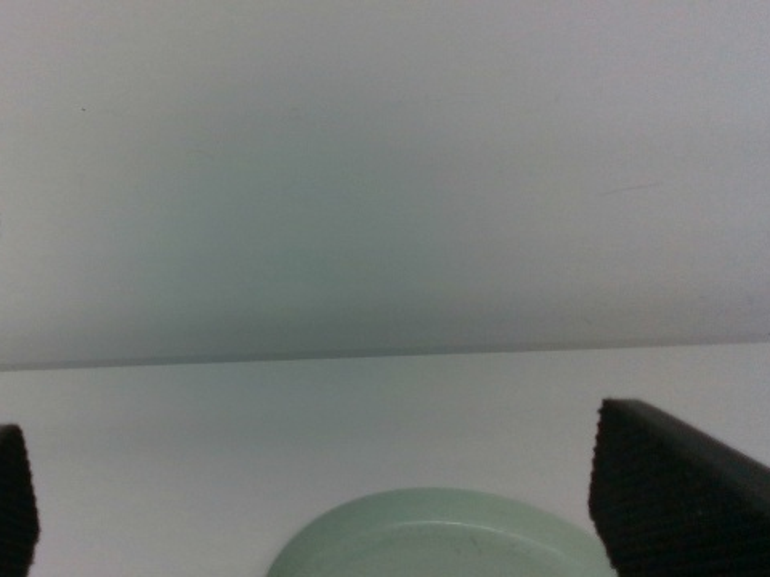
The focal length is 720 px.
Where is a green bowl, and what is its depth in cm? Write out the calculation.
Location: (408, 531)
Opposite edges: (299, 532), (586, 532)
Size in pixels = 586 - 299 = 287 px
Real size ~ 15.7 cm
Distance from the camera = focal length * real size / size in pixels = 720 * 15.7 / 287 = 39.4 cm
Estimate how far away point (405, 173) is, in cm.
62.9
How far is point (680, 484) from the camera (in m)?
0.094
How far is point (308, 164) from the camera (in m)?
0.623
